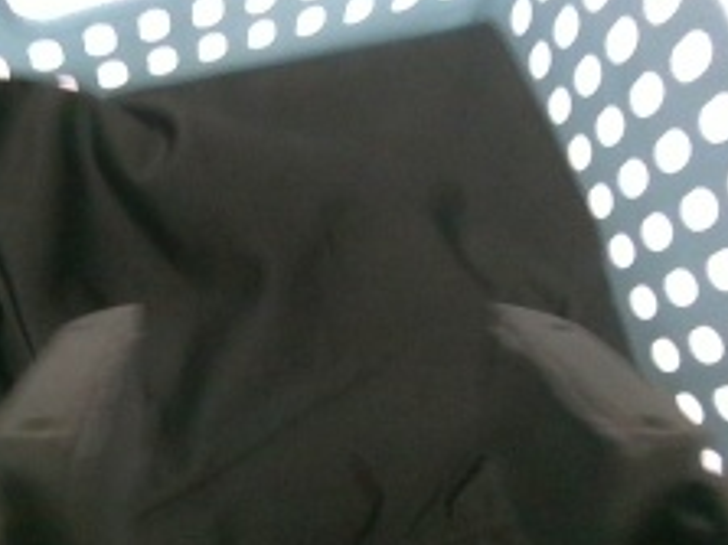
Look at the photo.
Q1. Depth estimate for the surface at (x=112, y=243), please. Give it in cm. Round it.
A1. 18 cm

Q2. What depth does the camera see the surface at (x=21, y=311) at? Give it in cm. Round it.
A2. 16 cm

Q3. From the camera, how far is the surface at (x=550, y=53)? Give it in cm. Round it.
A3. 21 cm

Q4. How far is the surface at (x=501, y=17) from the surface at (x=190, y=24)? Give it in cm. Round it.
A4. 10 cm

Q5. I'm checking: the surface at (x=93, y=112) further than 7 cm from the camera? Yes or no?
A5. yes

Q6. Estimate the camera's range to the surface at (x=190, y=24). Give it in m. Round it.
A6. 0.19 m

